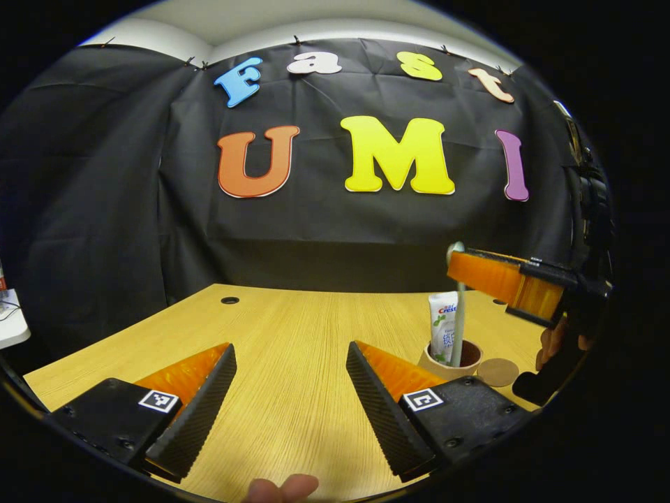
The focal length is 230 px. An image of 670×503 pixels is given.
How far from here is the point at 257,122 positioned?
0.630m

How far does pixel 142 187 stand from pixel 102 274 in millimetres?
359

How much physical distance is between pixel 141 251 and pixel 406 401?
810 millimetres

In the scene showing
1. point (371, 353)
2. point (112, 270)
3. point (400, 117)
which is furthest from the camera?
point (400, 117)

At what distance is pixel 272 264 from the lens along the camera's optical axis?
686 mm

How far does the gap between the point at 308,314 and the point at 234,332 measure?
0.177m

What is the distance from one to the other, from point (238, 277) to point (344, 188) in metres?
0.480

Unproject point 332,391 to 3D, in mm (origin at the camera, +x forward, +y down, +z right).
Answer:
(239, 206, 6)

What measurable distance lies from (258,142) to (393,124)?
1.486 ft

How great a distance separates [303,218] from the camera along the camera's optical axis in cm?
66.1

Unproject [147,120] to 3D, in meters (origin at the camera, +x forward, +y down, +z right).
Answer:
(0.442, -0.555, -0.628)

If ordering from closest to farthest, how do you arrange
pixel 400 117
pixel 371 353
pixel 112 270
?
pixel 371 353 → pixel 112 270 → pixel 400 117

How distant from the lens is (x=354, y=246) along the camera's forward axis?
66.5 cm

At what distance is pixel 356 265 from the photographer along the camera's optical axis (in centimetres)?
67.6

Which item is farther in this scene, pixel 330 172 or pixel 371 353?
pixel 330 172

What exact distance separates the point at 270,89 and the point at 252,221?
596 mm

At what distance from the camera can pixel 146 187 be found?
52.5cm

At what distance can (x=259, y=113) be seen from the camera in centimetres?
62.3

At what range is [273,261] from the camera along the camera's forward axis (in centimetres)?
68.4

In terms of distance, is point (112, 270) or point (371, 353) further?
point (112, 270)

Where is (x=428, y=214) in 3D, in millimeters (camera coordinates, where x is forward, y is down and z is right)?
(644, -127, 293)

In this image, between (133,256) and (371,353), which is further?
(133,256)

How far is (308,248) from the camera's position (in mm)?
671
